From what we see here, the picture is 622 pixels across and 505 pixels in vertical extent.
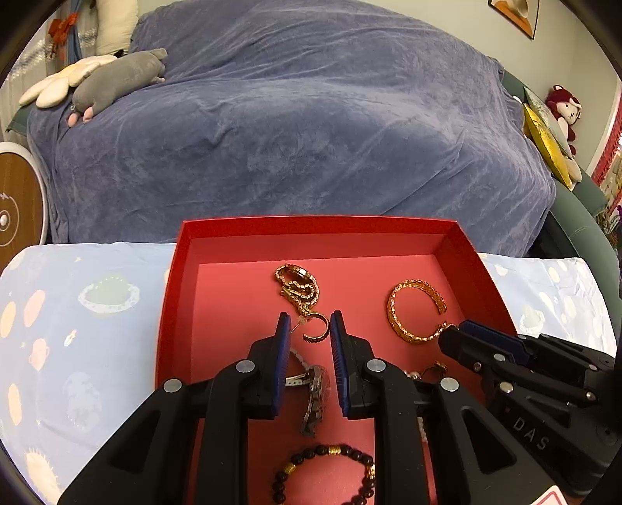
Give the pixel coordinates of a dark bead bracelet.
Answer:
[327,476]

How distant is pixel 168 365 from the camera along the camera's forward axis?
0.105 meters

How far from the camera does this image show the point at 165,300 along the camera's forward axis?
4.59 inches

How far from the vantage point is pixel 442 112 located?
27.09 inches

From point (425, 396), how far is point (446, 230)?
0.186 m

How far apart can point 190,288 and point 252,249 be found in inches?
2.28

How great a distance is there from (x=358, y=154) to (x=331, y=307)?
51.1cm

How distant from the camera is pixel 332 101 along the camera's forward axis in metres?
0.540

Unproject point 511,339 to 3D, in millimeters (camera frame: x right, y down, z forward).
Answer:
(122, 48, 105)

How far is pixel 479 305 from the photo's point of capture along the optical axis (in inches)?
6.83

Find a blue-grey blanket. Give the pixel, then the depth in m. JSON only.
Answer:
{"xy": [311, 117], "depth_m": 0.522}

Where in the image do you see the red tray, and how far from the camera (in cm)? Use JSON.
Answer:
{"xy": [311, 227], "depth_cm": 18.2}

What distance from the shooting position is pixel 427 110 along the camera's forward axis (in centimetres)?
66.7

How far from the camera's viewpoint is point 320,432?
126 mm

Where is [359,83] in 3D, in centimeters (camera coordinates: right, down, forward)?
(17.4, -65.4, 69.7)

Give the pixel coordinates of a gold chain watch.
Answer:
[297,286]

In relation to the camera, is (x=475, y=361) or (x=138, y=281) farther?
(x=138, y=281)

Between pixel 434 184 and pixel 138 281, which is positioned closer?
pixel 138 281

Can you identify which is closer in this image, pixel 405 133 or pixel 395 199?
pixel 405 133

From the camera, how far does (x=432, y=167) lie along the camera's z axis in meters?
0.601

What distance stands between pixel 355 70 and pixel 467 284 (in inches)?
35.67
